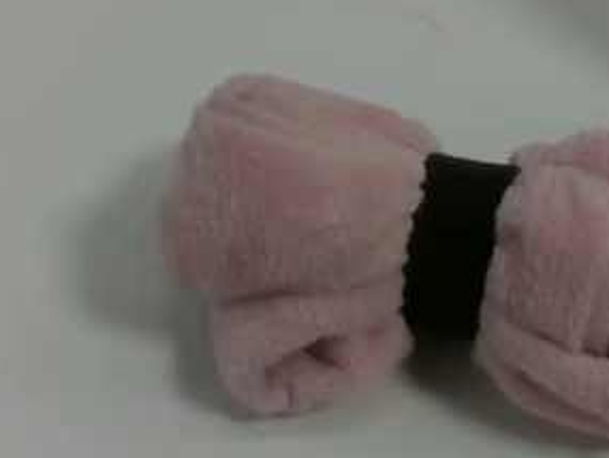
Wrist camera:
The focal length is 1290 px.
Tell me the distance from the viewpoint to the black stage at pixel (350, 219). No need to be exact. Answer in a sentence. I can't spot any black stage.
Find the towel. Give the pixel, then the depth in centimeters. (558, 268), 40 cm
